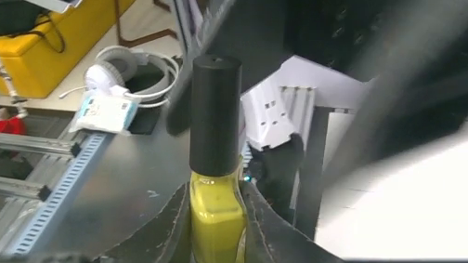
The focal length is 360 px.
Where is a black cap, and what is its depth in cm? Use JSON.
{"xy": [216, 74], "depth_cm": 10.2}
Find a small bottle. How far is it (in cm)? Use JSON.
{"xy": [218, 214], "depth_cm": 10.9}
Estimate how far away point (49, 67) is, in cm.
239.8
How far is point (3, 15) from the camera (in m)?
2.258
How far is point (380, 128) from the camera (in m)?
0.105
